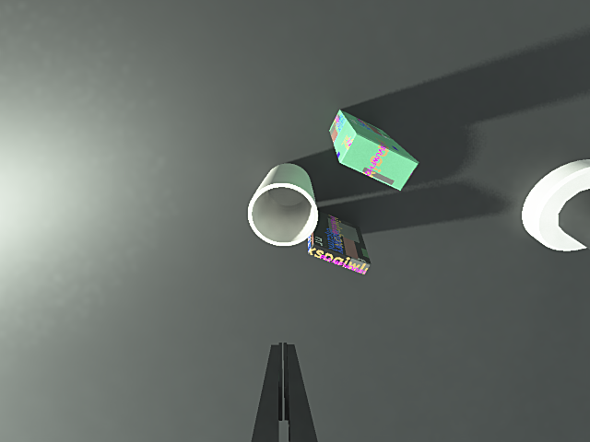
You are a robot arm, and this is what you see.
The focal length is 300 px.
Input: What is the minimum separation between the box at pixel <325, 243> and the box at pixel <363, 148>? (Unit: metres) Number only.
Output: 0.08
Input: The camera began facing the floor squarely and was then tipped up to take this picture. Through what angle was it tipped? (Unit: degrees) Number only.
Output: 27
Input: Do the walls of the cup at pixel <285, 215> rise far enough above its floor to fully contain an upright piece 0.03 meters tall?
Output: Yes.
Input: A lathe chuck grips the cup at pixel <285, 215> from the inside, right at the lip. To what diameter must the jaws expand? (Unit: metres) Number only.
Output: 0.05
